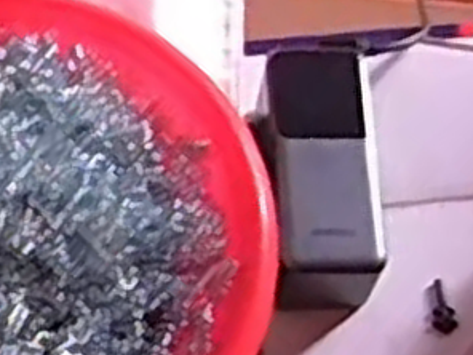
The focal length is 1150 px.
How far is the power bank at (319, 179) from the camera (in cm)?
61.0
